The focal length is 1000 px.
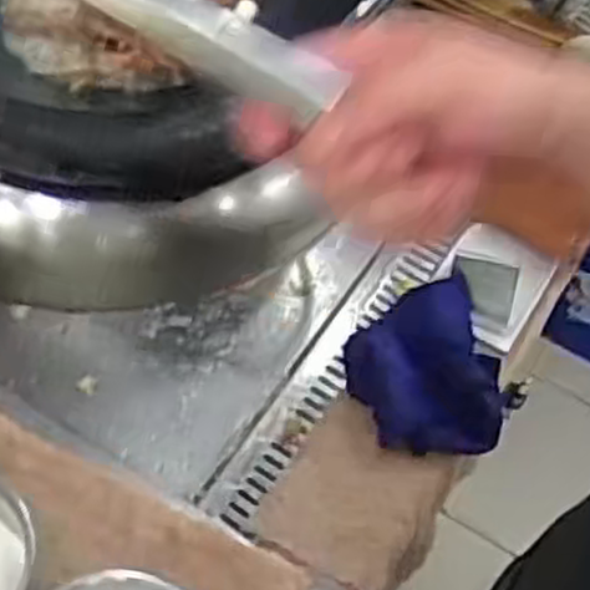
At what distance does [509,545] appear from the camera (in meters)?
1.437

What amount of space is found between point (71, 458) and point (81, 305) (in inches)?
7.18

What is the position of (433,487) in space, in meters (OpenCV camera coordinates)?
(0.099, 0.137, 0.709)

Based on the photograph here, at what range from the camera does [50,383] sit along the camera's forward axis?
2.653ft

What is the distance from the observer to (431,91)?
396mm

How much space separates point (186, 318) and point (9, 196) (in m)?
0.176

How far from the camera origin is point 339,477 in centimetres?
69.6

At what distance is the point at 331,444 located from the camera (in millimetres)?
704

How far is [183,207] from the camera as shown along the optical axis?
0.819 m

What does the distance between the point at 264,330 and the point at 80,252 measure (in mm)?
167

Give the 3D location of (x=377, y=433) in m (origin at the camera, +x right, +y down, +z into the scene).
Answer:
(0.060, 0.100, 0.719)

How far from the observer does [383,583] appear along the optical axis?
67.1cm

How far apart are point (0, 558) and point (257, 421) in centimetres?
24.2

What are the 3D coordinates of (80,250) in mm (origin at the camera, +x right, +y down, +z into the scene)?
(-177, -36, 817)

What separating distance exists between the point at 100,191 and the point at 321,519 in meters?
0.316

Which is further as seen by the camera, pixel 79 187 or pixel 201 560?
pixel 79 187

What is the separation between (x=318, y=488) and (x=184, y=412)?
0.540 feet

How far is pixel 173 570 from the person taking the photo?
0.653 metres

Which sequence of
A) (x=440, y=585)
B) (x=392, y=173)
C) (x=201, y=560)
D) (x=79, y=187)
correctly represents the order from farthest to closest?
1. (x=440, y=585)
2. (x=79, y=187)
3. (x=201, y=560)
4. (x=392, y=173)

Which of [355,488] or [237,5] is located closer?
[355,488]

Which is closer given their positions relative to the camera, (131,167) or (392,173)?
(392,173)

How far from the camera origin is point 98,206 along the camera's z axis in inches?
31.60

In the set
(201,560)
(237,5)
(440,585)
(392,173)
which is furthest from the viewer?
(440,585)
